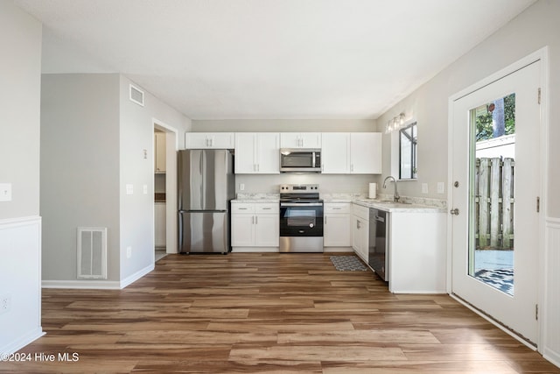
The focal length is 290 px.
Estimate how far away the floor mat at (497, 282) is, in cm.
237.1
